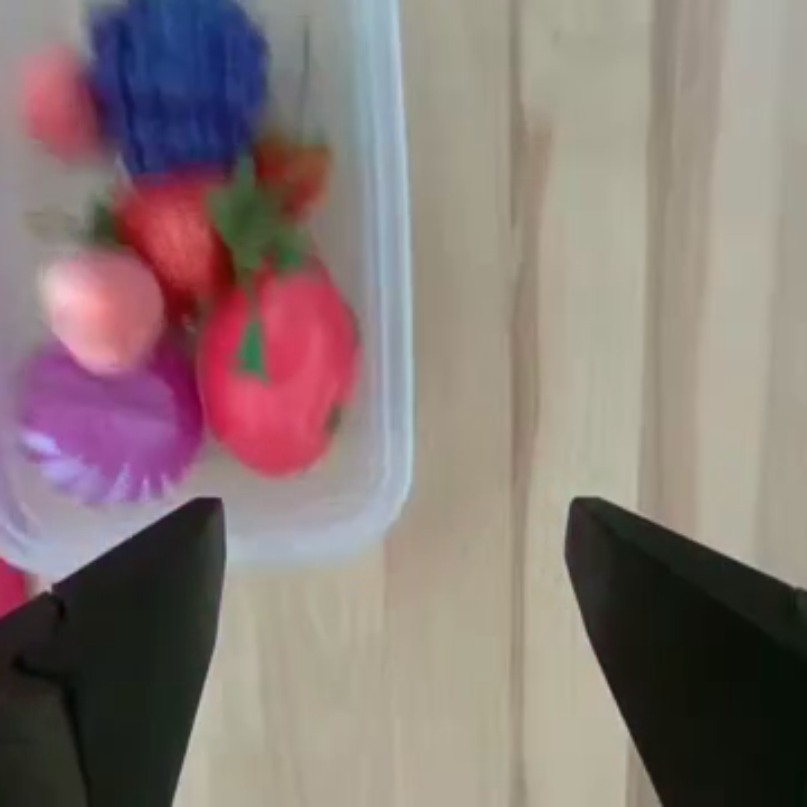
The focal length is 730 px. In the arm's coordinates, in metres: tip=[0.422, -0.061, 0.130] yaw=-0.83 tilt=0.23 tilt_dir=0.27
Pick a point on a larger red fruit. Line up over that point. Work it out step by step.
Larger red fruit: at (276, 359)
Going straight down, the gripper lands at: (336, 426)
Offset right in the picture: about -0.017 m
Offset up in the picture: about 0.020 m
Picture right, in the arm's axes = (cos(yaw), sin(yaw)) = (cos(-0.83), sin(-0.83)) = (0.675, -0.738)
Picture up, in the arm's axes = (-sin(yaw), cos(yaw)) = (0.738, 0.675)
Move = offset right * picture right + offset up * picture up = -0.017 * (0.675, -0.738) + 0.020 * (0.738, 0.675) = (0.003, 0.026) m
New position = tip + move = (0.422, -0.061) + (0.003, 0.026) = (0.425, -0.035) m
Length of the move = sqrt(0.003^2 + 0.026^2) = 0.026 m
Lined up already (within 0.02 m)? 0.026 >= 0.02, so no
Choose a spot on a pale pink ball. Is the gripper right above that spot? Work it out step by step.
Pale pink ball: at (101, 299)
Going straight down, the gripper lands at: (336, 426)
Offset right in the picture: about -0.059 m
Offset up in the picture: about 0.036 m
Picture right, in the arm's axes = (cos(yaw), sin(yaw)) = (cos(-0.83), sin(-0.83)) = (0.675, -0.738)
Picture up, in the arm's axes = (-sin(yaw), cos(yaw)) = (0.738, 0.675)
Move = offset right * picture right + offset up * picture up = -0.059 * (0.675, -0.738) + 0.036 * (0.738, 0.675) = (-0.013, 0.068) m
New position = tip + move = (0.422, -0.061) + (-0.013, 0.068) = (0.409, 0.007) m
Length of the move = sqrt((-0.013)^2 + 0.068^2) = 0.069 m
Lined up (within 0.02 m)? 0.069 >= 0.02, so no
